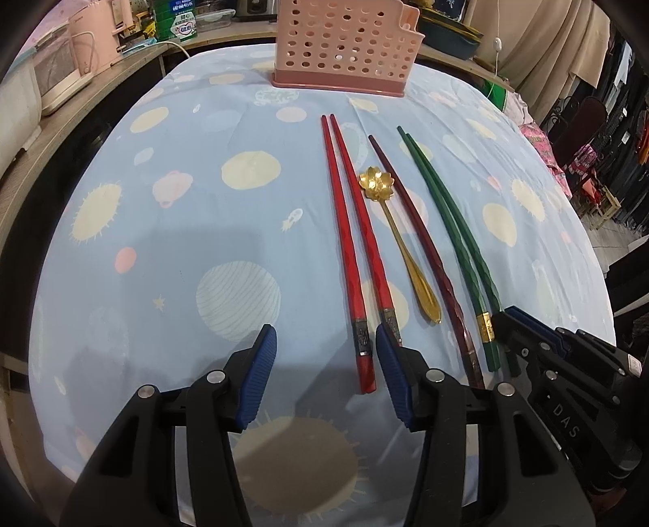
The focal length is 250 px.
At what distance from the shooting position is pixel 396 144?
0.213 m

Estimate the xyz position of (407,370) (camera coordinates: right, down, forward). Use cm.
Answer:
(3.0, 3.9, 8.1)

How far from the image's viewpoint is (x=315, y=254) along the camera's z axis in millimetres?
149

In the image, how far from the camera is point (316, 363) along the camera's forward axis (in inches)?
4.73

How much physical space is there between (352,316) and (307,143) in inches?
5.88

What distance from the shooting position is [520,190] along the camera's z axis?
219 mm

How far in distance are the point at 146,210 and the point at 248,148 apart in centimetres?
9.7

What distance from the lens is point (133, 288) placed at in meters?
0.123

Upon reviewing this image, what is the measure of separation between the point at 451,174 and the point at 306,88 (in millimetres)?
200

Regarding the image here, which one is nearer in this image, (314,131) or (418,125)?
(314,131)

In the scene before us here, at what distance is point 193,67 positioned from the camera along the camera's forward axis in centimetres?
28.5

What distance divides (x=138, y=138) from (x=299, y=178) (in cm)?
19.5

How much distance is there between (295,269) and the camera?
0.469 ft

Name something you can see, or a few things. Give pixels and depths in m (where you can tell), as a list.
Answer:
- gold flower spoon [401,243]: 0.160 m
- wooden counter [81,101]
- pink perforated holder [345,44]

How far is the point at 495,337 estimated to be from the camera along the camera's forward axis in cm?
13.3

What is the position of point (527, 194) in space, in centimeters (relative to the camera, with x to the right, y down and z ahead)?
(24.6, -8.3, 22.0)

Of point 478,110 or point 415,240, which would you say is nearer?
point 415,240
